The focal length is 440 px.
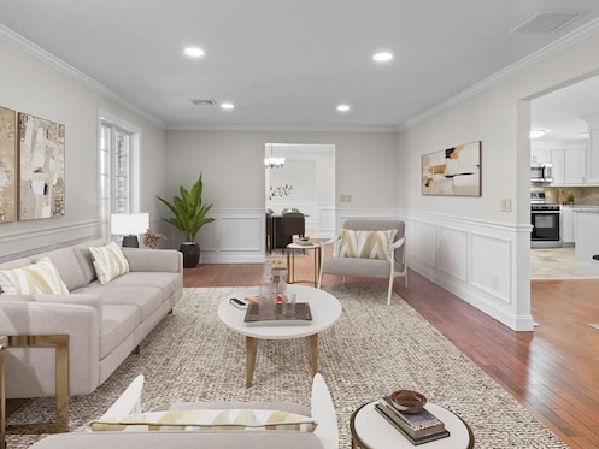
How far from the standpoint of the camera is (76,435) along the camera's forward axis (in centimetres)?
84

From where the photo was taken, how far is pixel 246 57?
3722mm

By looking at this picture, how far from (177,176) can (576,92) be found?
584 cm

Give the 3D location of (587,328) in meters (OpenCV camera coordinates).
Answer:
(2.60, 0.94, 3.93)

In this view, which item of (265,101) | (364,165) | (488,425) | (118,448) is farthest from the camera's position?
(364,165)

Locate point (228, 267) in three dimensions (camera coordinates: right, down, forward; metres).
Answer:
(-1.14, 0.70, 7.15)

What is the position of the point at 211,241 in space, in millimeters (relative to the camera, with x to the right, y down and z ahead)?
(-1492, 286, 7564)

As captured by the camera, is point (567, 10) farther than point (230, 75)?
No

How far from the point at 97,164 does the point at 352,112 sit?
3.38 meters

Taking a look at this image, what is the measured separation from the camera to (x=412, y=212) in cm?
690

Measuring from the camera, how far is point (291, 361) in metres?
3.19

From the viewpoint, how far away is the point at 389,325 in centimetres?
398

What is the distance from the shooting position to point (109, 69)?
163 inches

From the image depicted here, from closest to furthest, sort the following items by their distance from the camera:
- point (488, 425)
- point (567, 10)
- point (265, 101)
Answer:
point (488, 425) < point (567, 10) < point (265, 101)

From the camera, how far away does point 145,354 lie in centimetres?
333

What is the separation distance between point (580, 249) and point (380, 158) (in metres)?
3.64

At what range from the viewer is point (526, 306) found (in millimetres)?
3916

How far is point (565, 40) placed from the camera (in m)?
3.18

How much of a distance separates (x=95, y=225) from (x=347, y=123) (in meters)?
4.11

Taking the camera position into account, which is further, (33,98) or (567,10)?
(33,98)

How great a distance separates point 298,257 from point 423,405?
7096 mm

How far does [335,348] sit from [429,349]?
719 millimetres

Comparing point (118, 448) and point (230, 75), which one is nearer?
point (118, 448)
